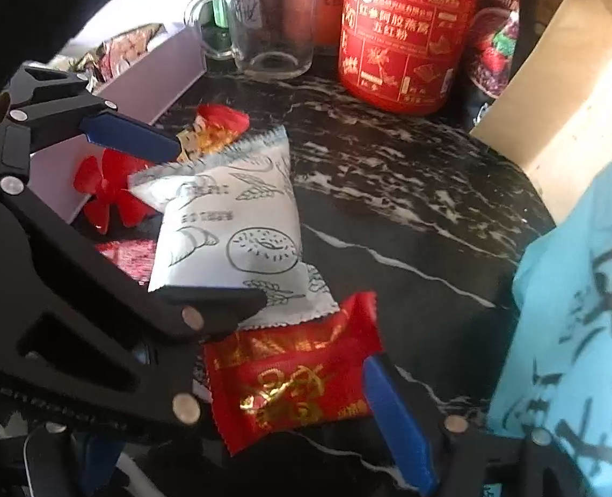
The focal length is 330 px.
- Estimate the camera's range to point (129, 312). Answer in mm. Use a full sentence.
- Along the camera's viewing axis, point (129, 312) is 68 mm out.
- How far into the scene is point (352, 59), counting from the camera? Answer in mm. Use a full sentence.
- In this image, the depth of point (352, 59) is roughly 233 mm.
- Quick one: depth of point (410, 316)? Answer in mm. Use a full sentence.
- Relative to the camera, point (410, 316) sits at a depth of 159 mm.
- What is the Euclidean distance between point (437, 468) and point (466, 305)? Answer in mm. Use a full sentence.
- The Euclidean distance from point (437, 468) to point (466, 305) measures 117 mm.
- Taking 130 mm as the threshold, is point (466, 305) beyond it from the camera?
- Yes
